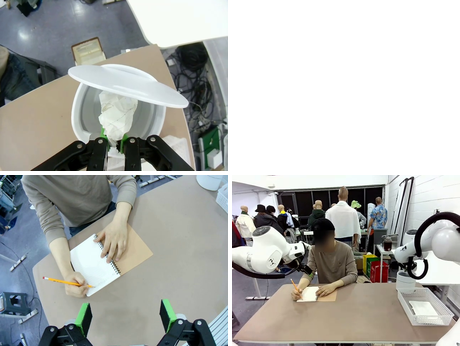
- Please identify which of the round white plastic bin located at x=76, y=114 and the surface at x=16, y=144 is nearest the camera.
- Looks like the round white plastic bin located at x=76, y=114.
- I'd like the distance from the camera to the surface at x=152, y=30. Round it.
- 33 centimeters.
- Between the surface at x=141, y=57 and the surface at x=199, y=88, which is at greater depth?
- The surface at x=199, y=88 is the more distant one.
